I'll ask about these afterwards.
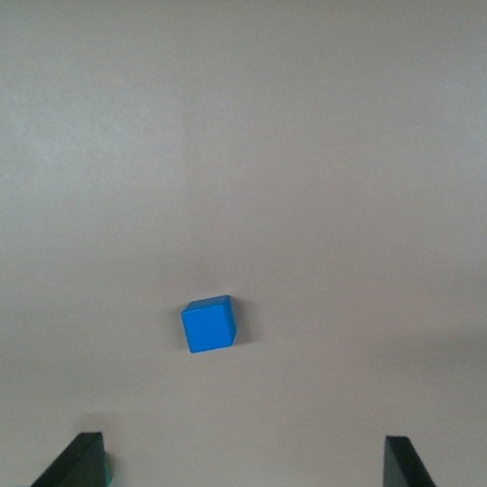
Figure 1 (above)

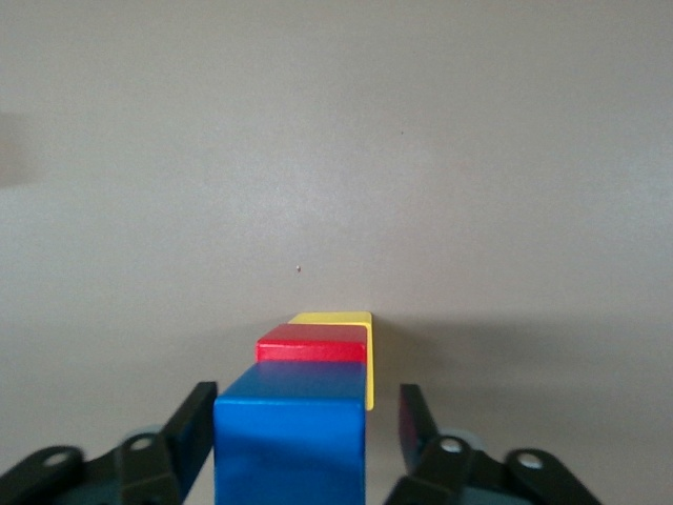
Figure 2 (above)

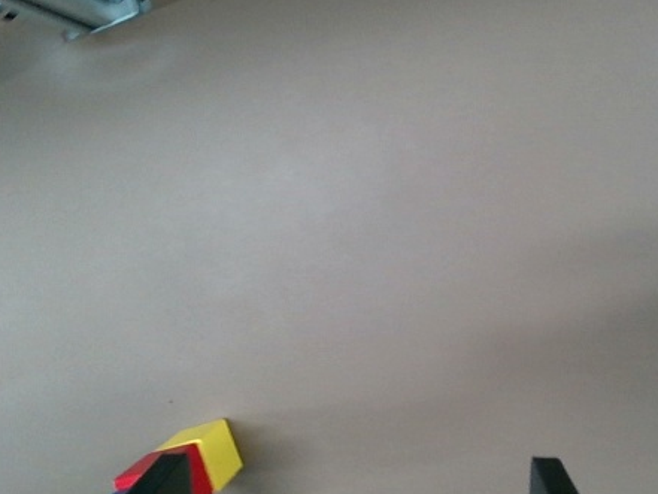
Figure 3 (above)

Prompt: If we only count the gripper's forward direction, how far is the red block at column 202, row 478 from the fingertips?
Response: Roughly 29.7 cm

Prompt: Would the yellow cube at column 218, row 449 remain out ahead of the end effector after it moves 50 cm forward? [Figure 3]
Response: No

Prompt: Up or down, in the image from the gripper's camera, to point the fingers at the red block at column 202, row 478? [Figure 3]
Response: Down

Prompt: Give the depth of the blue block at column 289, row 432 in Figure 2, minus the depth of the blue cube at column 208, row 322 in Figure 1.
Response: -39.9 cm

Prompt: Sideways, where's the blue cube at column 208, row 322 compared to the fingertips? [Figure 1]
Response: Left: 6.5 cm

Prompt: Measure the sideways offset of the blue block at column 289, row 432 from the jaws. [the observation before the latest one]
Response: Left: 0.5 cm

